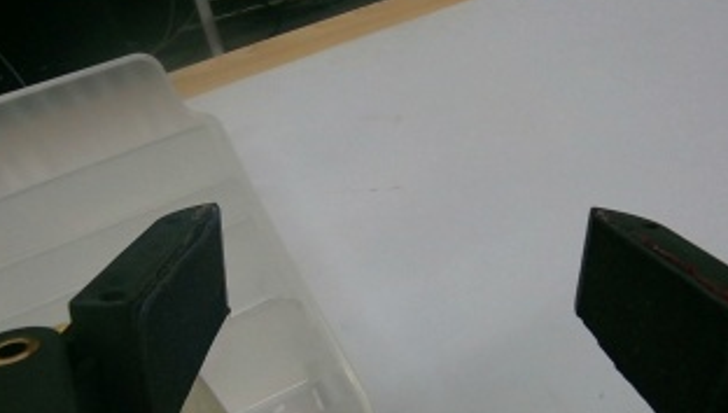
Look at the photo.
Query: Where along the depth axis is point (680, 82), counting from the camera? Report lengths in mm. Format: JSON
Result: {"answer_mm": 353}
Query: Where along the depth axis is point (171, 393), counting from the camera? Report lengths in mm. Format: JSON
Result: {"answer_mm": 74}
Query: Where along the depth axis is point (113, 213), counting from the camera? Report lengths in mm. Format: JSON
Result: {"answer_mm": 259}
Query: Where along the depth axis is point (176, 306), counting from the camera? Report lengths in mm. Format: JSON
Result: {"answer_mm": 76}
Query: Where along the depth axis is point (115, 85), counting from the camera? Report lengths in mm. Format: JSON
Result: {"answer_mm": 266}
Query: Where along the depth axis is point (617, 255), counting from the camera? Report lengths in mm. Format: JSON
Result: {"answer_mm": 88}
